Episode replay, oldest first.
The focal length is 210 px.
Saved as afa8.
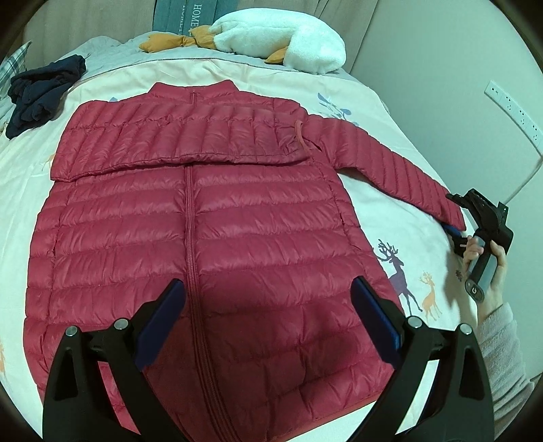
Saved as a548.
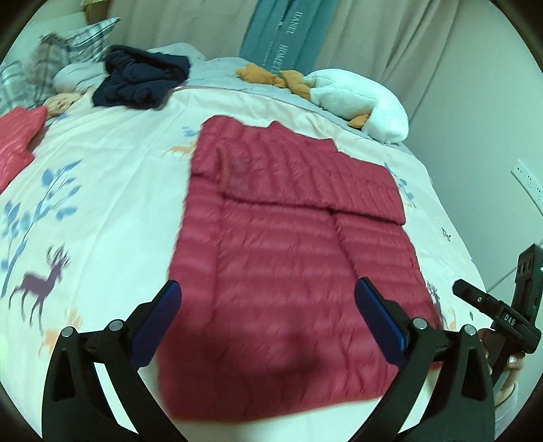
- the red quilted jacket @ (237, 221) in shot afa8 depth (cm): 19
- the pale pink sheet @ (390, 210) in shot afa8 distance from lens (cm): 30
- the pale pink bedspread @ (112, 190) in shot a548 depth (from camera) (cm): 24
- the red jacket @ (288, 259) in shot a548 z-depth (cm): 23
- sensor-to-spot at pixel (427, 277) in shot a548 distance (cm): 32
